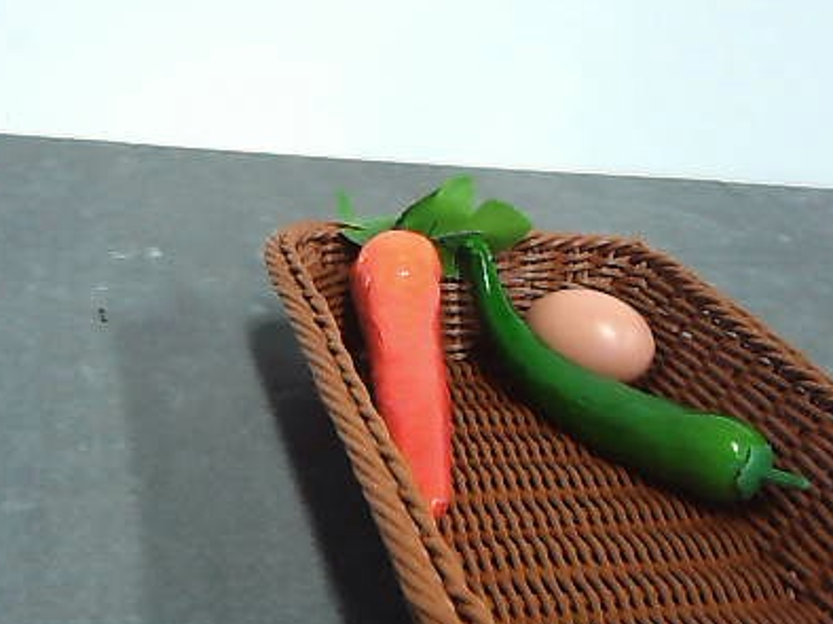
Were the green pepper seen at (707, 455) swapped with the carrot, would the green pepper seen at (707, 455) move toward the left side of the frame?
a: no
b: yes

b: yes

Splitting the picture with one vertical line so the carrot and the egg seen at (590, 326) land on different sides, which side gets the carrot: left or right?
a: right
b: left

b: left

If the photo were rotated 90 degrees clockwise, which would be further right: the green pepper seen at (707, 455) or the carrot?
a: the green pepper
b: the carrot

b: the carrot

